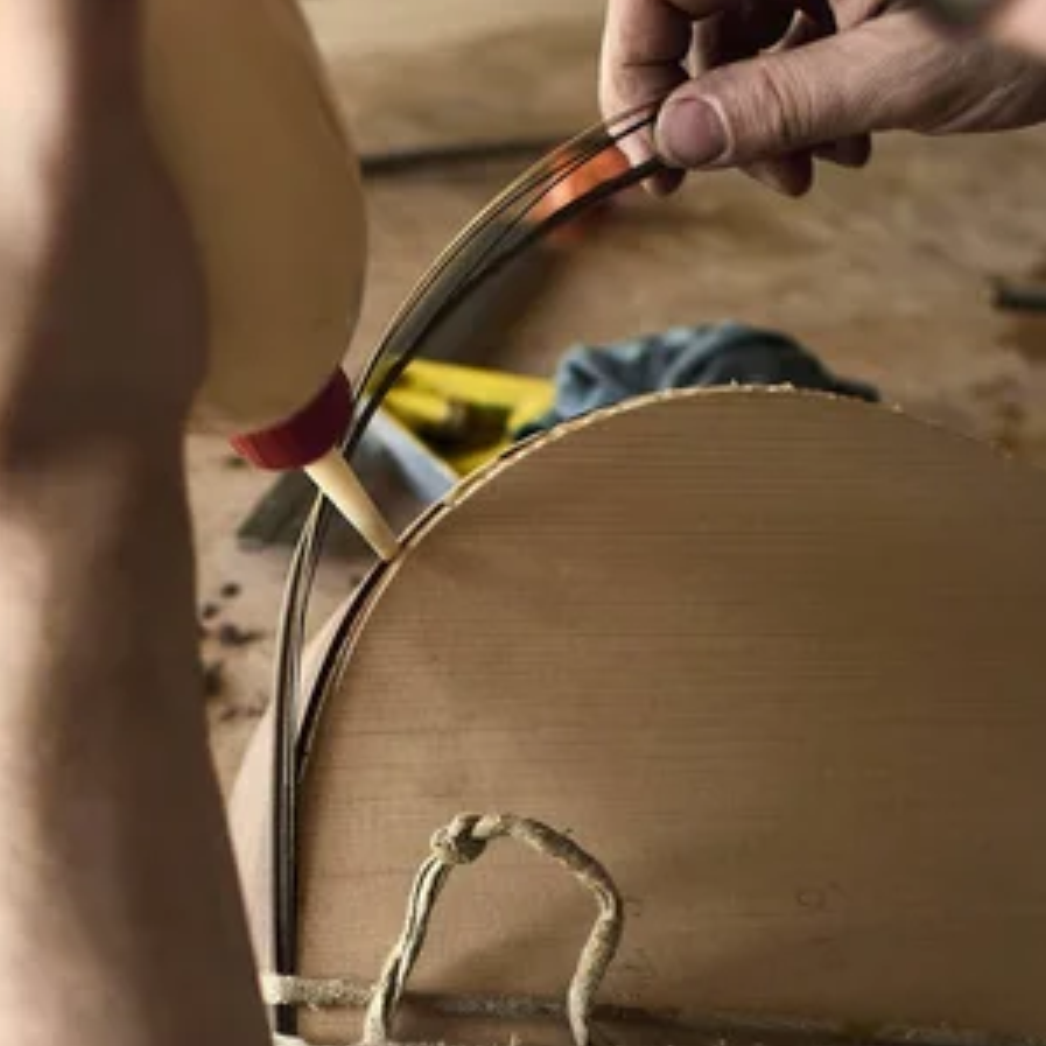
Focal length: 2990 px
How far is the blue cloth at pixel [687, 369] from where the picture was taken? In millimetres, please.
approximately 1138 millimetres
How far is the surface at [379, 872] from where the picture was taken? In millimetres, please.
approximately 854 millimetres
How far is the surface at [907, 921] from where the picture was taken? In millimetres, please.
approximately 879 millimetres
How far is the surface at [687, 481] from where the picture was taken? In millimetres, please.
approximately 881 millimetres
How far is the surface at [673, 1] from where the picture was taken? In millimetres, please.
approximately 955 millimetres
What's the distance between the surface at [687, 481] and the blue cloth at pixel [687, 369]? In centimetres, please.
approximately 27.0 centimetres
